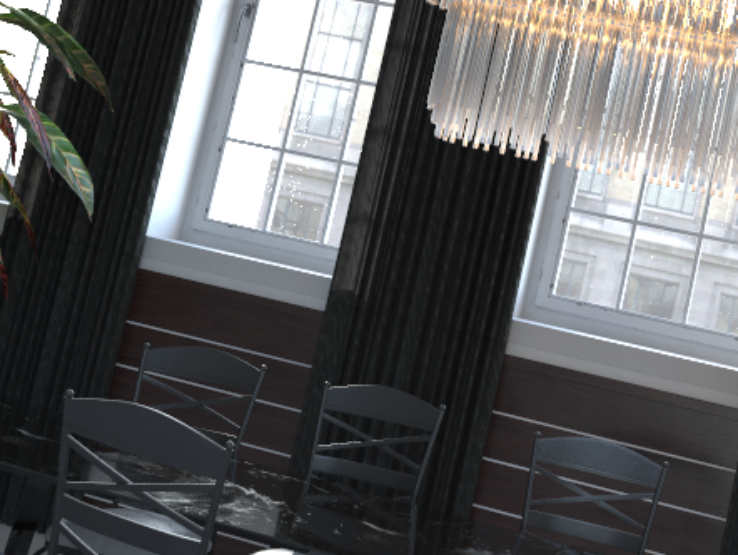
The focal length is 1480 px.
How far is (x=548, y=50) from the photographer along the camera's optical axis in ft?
11.7

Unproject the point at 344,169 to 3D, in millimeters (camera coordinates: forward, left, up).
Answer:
(6225, 101, 452)

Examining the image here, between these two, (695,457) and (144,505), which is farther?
(695,457)

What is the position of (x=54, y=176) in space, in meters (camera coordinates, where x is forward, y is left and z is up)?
(6.16, 1.27, 0.42)

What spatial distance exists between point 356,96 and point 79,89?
113cm

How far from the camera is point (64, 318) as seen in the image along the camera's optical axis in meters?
6.11

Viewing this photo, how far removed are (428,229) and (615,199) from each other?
0.79m

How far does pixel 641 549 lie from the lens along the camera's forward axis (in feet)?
14.3

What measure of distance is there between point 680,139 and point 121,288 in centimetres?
312

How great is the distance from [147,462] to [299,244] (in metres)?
2.29

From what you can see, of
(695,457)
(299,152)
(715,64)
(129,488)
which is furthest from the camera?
(299,152)

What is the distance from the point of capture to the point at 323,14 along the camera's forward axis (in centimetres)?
630

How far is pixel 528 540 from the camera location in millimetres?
4046

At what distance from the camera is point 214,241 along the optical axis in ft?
20.9

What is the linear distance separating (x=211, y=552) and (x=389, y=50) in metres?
2.09

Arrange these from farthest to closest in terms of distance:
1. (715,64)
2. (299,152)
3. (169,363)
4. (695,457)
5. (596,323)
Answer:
(299,152)
(596,323)
(695,457)
(169,363)
(715,64)

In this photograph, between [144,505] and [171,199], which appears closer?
[144,505]

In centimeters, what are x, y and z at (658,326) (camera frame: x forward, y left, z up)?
(572, -112, -19)

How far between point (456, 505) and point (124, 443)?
2513mm

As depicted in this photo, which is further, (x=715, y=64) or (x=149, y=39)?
(x=149, y=39)

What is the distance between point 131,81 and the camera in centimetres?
606

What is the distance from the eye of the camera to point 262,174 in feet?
20.8

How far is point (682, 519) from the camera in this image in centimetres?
534
